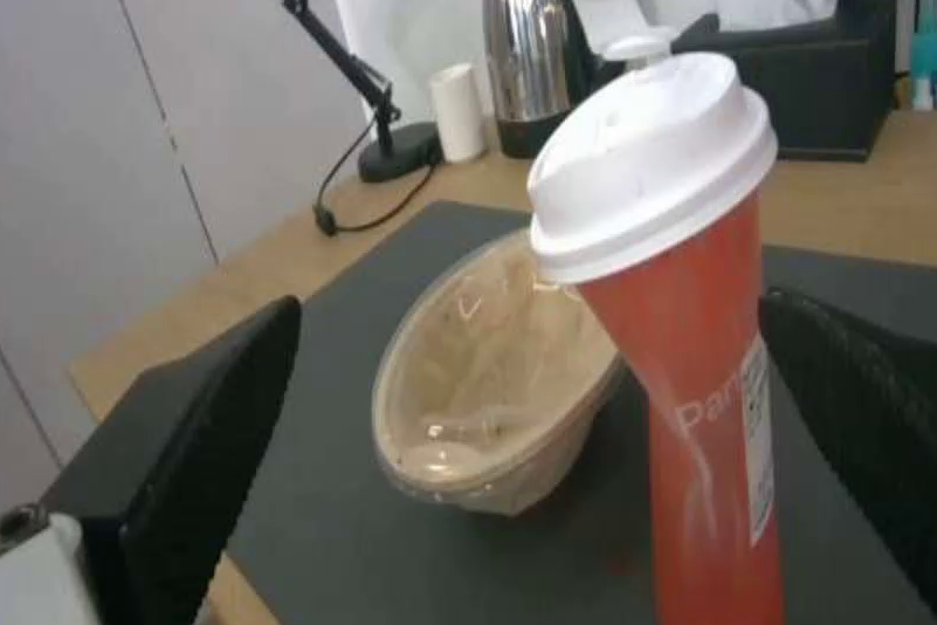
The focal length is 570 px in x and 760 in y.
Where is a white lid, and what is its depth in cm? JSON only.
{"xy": [658, 156], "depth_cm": 15.6}
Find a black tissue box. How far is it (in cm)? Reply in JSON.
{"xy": [821, 76], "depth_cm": 54.1}
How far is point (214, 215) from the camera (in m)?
1.257
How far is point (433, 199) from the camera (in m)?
0.780
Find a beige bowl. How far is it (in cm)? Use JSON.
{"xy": [498, 369], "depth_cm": 40.2}
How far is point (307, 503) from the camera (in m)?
0.400
